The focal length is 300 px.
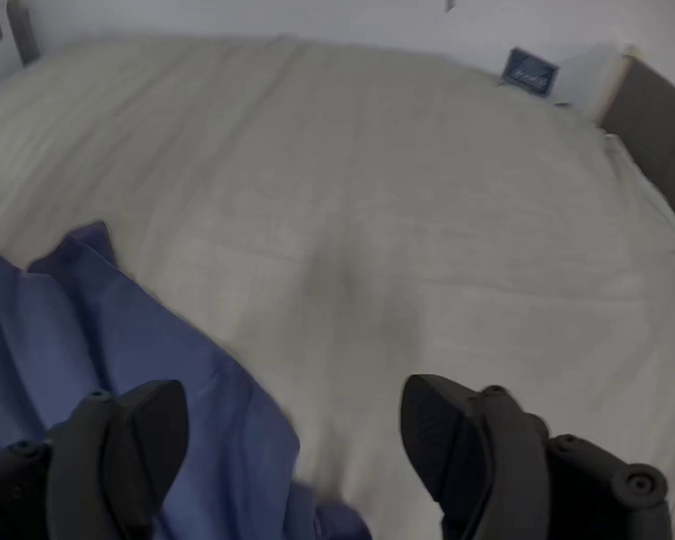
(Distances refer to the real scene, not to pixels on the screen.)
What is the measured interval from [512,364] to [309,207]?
0.23m

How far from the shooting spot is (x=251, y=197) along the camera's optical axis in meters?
0.27

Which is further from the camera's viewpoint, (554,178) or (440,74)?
(440,74)

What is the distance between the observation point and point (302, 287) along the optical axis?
0.760ft

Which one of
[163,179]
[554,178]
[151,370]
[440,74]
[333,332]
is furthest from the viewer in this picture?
[440,74]

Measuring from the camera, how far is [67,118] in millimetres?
313

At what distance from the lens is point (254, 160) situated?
0.994ft

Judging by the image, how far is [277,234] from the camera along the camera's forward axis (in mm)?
255

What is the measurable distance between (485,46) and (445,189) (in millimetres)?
714

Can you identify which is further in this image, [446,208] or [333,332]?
[446,208]

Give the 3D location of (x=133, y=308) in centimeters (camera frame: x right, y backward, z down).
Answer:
(-14.9, -18.7, 3.1)

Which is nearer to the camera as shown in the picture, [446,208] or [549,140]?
[446,208]

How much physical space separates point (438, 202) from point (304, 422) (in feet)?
0.82

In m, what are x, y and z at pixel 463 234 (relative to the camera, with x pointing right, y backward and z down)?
(0.129, -0.290, -0.034)

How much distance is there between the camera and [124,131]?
1.000 feet

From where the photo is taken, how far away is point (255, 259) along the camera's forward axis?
238 mm

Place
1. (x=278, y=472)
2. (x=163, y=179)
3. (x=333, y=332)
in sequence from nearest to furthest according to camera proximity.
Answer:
(x=278, y=472) → (x=333, y=332) → (x=163, y=179)

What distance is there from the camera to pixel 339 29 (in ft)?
2.20

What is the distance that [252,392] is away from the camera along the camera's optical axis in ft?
0.58

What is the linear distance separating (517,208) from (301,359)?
30.8 centimetres

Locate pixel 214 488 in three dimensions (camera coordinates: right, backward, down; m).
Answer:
(-0.066, -0.135, 0.128)

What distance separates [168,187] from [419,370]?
0.933 ft

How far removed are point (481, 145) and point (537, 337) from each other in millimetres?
296
